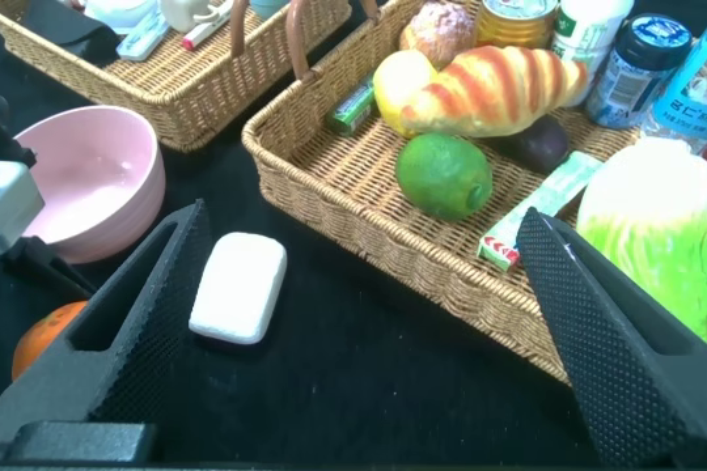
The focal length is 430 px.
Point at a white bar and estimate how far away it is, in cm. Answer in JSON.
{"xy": [238, 287], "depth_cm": 32.5}
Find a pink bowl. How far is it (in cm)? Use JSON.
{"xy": [93, 177], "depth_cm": 40.1}
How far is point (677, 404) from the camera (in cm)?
6.9
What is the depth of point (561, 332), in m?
0.105
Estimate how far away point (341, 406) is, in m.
0.292
